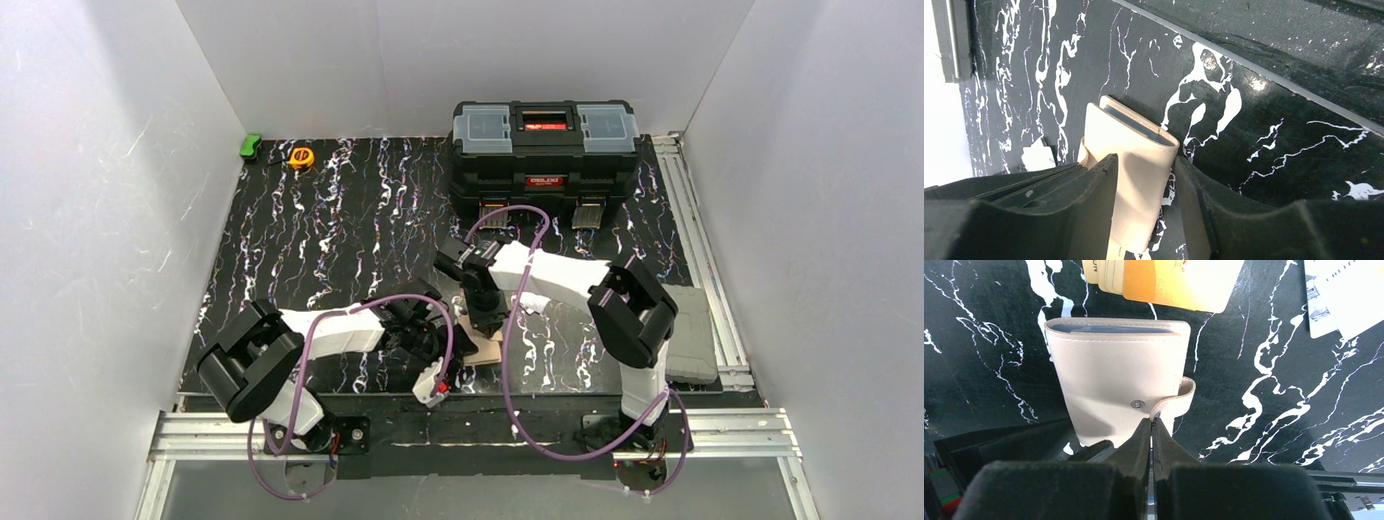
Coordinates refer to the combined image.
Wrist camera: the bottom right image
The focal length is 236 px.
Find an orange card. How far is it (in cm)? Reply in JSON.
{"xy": [1179, 281], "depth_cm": 11.3}
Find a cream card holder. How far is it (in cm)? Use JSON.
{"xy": [1114, 368], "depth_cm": 13.1}
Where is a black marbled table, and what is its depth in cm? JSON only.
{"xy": [1260, 396], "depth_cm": 18.2}
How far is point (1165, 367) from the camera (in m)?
0.132
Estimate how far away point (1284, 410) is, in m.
0.197
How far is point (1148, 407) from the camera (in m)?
0.153
